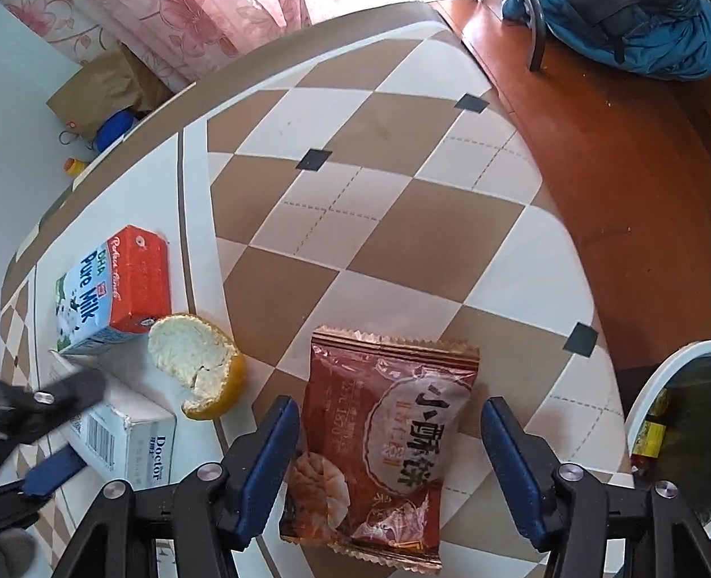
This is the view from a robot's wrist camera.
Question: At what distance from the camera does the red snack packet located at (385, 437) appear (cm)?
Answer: 10.8 cm, roughly.

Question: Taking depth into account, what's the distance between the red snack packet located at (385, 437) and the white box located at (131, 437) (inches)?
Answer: Approximately 4.9 in.

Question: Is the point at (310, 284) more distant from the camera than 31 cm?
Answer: No.

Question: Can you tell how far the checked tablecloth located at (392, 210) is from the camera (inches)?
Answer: 5.7 in.

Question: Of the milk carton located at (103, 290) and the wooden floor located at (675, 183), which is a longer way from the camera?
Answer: The wooden floor is further.

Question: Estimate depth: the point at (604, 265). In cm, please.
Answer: 49.7 cm or so.

